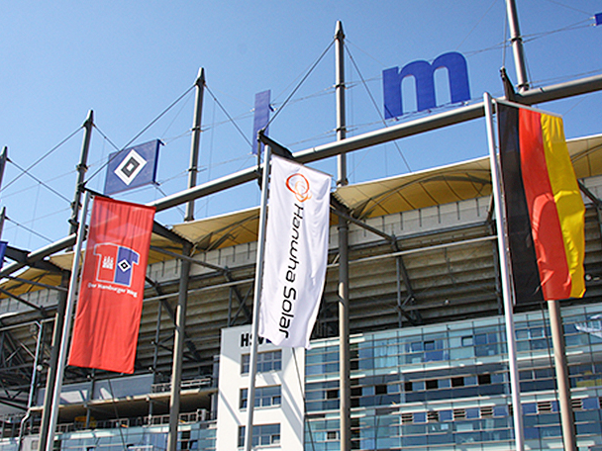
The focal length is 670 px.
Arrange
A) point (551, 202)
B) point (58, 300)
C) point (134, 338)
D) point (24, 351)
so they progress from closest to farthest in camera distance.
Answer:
point (551, 202) < point (134, 338) < point (58, 300) < point (24, 351)

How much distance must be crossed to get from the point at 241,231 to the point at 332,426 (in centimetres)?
1338

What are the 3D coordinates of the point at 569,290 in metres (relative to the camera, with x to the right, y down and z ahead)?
(6.43, 1.55, 16.01)

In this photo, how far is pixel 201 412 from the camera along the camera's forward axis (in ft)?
141

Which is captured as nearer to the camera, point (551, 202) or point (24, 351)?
point (551, 202)

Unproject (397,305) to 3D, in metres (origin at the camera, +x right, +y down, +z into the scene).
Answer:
(5.81, 4.80, 40.17)

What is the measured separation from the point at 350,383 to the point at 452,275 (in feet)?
30.7

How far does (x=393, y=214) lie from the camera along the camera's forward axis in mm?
38473

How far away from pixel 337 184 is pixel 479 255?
9.44m

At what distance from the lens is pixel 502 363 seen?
3284cm

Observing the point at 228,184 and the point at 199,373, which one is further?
the point at 199,373

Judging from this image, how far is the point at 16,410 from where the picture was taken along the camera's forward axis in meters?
60.6

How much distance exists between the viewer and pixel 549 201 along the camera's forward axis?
17045 millimetres

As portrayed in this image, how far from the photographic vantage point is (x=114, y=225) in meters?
24.9

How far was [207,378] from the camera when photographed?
45.3 m

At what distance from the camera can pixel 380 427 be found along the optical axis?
34.5 meters

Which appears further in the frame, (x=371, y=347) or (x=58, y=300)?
(x=58, y=300)

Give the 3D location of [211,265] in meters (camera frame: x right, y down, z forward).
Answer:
(-5.50, 2.46, 40.81)

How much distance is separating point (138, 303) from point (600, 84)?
61.6 feet

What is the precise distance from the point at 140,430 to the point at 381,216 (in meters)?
20.8

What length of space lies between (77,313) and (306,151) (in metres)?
12.1

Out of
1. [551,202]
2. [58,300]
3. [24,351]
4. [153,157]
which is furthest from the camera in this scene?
[24,351]

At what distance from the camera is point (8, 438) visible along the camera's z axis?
51.3 meters
